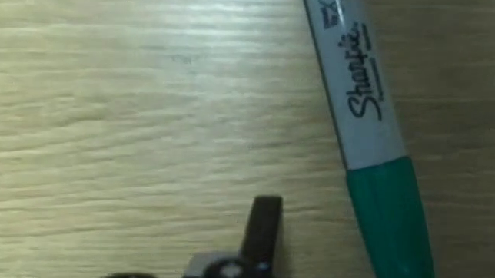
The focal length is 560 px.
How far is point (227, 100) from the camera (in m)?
0.197
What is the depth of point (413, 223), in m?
0.191
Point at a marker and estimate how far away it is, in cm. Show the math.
Position in the image: (363, 91)
Edges: (332, 119), (392, 104)
Size in pixels = √((392 − 332)² + (119 − 104)²) = 62 px
Real size ≈ 2.1 cm
Depth = focal length × real size / size in pixels = 560 × 2.1 / 62 = 19.0 cm
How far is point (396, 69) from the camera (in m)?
0.201
